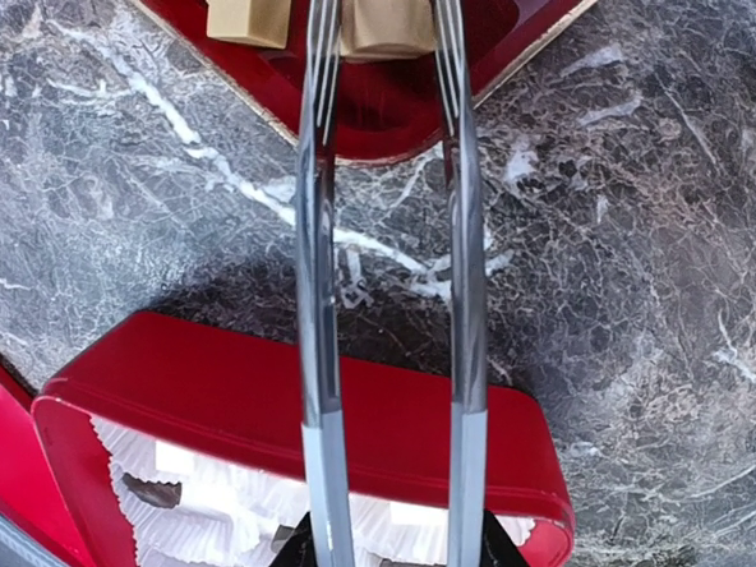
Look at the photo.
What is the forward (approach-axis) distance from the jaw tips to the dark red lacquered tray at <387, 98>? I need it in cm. 7.1 cm.
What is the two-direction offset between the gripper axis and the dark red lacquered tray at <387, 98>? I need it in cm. 0.3 cm left; 9.1 cm up.
